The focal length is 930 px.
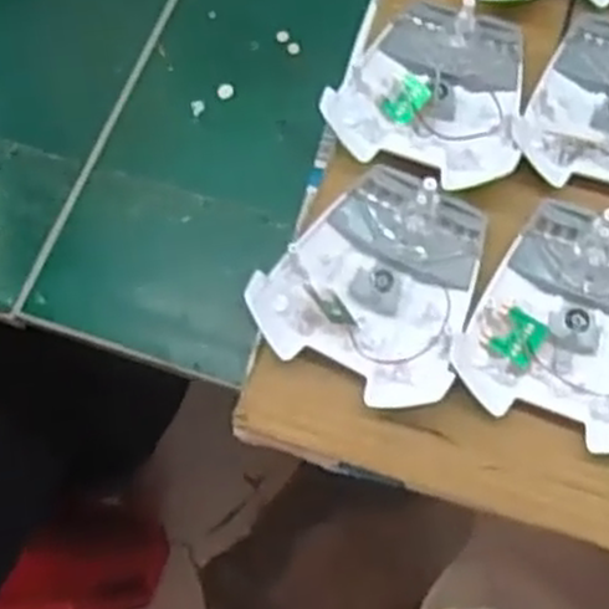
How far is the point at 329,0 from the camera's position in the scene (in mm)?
531

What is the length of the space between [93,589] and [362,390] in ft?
2.229

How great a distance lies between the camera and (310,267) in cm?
46.6

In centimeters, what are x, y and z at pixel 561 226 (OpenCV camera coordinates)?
(12.9, -3.9, 46.0)

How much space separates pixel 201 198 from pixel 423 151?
121mm

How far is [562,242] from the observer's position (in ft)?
1.499

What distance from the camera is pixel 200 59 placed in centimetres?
52.8

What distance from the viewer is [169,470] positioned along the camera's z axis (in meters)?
1.139

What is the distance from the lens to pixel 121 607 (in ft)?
3.533

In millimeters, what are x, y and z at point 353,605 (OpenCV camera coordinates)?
(58, 326, 1093)

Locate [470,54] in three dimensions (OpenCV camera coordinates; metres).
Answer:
(0.091, -0.137, 0.491)

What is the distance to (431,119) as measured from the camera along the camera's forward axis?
47.9 cm

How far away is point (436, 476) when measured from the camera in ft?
1.455

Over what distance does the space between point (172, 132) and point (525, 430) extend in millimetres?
245

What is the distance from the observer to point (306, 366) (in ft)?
1.483
